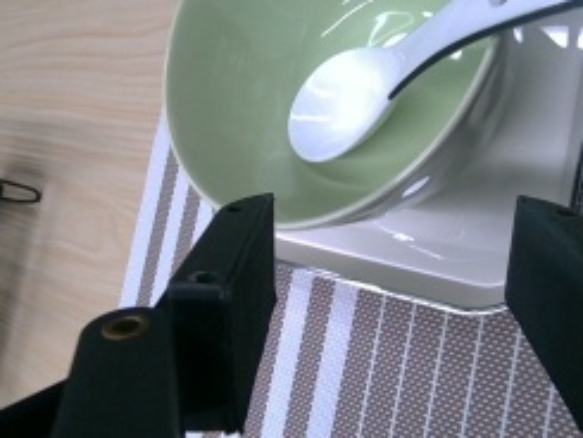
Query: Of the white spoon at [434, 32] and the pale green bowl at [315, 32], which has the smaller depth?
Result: The white spoon.
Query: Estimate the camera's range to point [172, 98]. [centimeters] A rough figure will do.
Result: 18 cm.
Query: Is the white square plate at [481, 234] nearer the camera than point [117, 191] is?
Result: Yes.
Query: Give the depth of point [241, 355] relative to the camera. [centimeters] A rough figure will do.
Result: 8 cm.
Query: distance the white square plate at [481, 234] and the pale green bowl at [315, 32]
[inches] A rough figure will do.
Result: 4 in.
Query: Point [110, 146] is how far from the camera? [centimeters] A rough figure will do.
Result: 33 cm.
